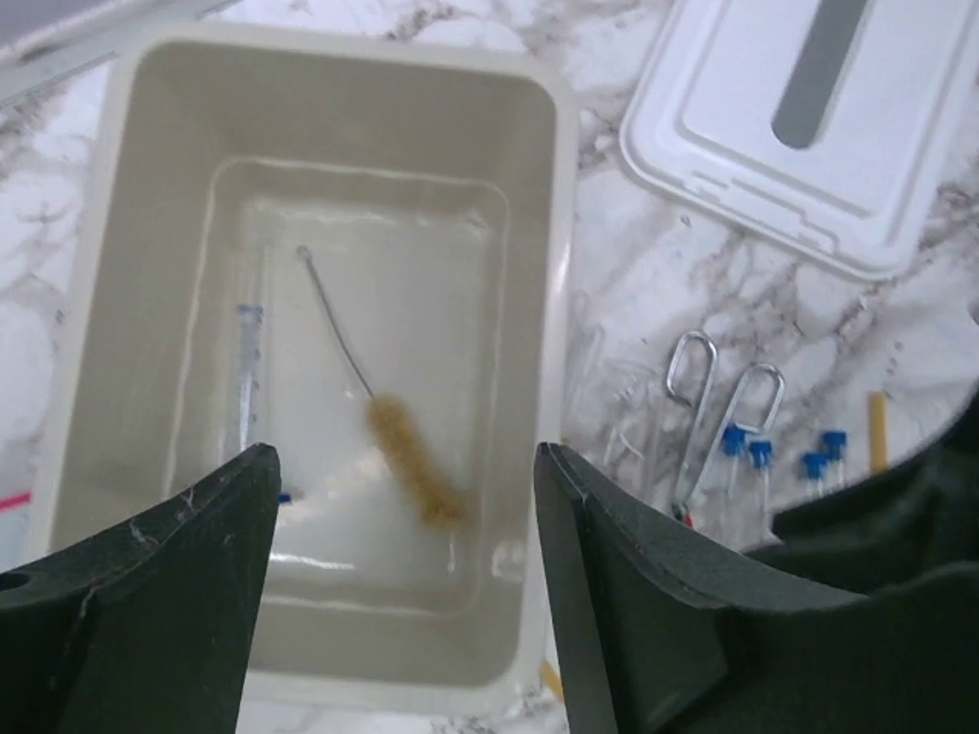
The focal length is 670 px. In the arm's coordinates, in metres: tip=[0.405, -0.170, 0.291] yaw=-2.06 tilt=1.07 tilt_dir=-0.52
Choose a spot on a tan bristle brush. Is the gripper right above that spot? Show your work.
Tan bristle brush: pixel (389, 419)
Spot straight below the gripper: (405, 490)
Gap right in the picture: about -0.010 m
Gap up in the picture: about 0.044 m
Picture right, in the arm's axes = (cos(yaw), sin(yaw)) = (cos(-2.06), sin(-2.06)) = (-0.470, -0.883)
Picture up, in the arm's axes = (-sin(yaw), cos(yaw)) = (0.883, -0.470)
Move = gap right * picture right + gap up * picture up = -0.010 * (-0.470, -0.883) + 0.044 * (0.883, -0.470) = (0.044, -0.012) m
Target = tip + move = (0.405, -0.170) + (0.044, -0.012) = (0.449, -0.182) m
Distance to move = sqrt(0.044^2 + (-0.012)^2) = 0.046 m
Lined up (within 0.02 m)? 0.046 >= 0.02, so no
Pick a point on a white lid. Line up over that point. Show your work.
White lid: pixel (834, 191)
Spot straight below the gripper: (405, 490)
Gap right in the picture: about 0.288 m
Gap up in the picture: about 0.196 m
Picture right, in the arm's axes = (cos(yaw), sin(yaw)) = (cos(-2.06), sin(-2.06)) = (-0.470, -0.883)
Picture up, in the arm's axes = (-sin(yaw), cos(yaw)) = (0.883, -0.470)
Move = gap right * picture right + gap up * picture up = 0.288 * (-0.470, -0.883) + 0.196 * (0.883, -0.470) = (0.038, -0.346) m
Target = tip + move = (0.405, -0.170) + (0.038, -0.346) = (0.443, -0.516) m
Distance to move = sqrt(0.038^2 + (-0.346)^2) = 0.348 m
Lined up to begin with (within 0.02 m)? 0.348 >= 0.02, so no
